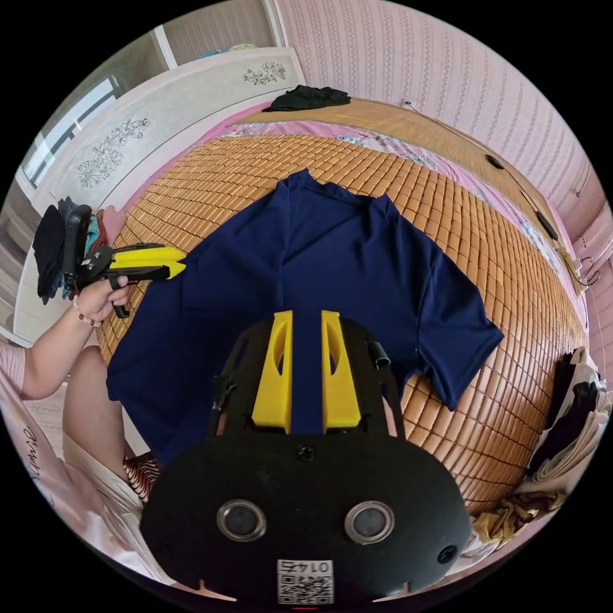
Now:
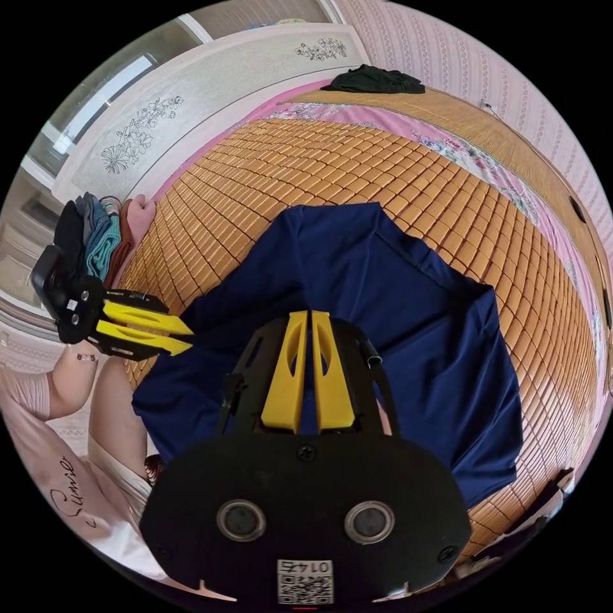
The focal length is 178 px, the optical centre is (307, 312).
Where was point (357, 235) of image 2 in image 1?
[292, 190]
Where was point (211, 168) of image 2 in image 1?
[176, 177]
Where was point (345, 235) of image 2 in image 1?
[283, 192]
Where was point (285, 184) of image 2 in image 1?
[240, 175]
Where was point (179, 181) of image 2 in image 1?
[146, 192]
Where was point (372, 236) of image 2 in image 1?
[301, 189]
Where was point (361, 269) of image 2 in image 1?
[296, 205]
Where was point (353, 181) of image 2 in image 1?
[287, 166]
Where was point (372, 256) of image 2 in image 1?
[302, 198]
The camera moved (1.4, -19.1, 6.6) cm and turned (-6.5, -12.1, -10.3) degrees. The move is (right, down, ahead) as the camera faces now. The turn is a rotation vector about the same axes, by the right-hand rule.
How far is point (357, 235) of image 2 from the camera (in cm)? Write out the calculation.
Match in image 1: (292, 190)
Lens distortion: too large to triangulate
Depth by eye ≈ 23.9 cm
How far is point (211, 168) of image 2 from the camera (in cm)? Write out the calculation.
Match in image 1: (176, 177)
Lens distortion: too large to triangulate
Depth by eye ≈ 44.6 cm
